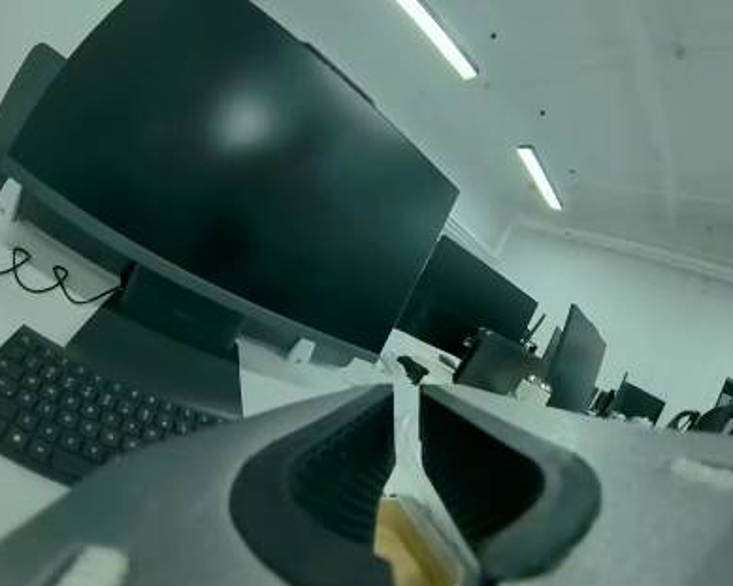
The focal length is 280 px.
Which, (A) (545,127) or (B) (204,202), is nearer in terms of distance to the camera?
(B) (204,202)

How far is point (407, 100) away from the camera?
304.4 centimetres

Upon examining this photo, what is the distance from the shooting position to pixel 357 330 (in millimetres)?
412

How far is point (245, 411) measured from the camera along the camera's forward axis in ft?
1.175

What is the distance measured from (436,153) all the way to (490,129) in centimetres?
80.4

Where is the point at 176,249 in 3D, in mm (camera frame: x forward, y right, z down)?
(278, -204, -40)

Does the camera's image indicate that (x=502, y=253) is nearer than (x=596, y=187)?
No

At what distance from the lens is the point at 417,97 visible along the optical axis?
3031 mm

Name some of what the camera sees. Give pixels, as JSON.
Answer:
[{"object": "clear lid", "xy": [402, 423]}]

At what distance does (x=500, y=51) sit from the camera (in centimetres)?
190.2

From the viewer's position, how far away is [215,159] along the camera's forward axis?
0.889ft

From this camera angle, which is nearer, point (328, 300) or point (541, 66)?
point (328, 300)

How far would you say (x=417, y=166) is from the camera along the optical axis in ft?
1.279

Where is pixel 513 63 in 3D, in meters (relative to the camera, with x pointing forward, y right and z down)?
(1.941, 1.378, -2.178)

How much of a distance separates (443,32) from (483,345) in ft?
7.449

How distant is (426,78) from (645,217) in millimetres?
3417

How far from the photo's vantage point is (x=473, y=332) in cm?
106.0

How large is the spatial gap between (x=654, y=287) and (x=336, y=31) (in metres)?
5.062
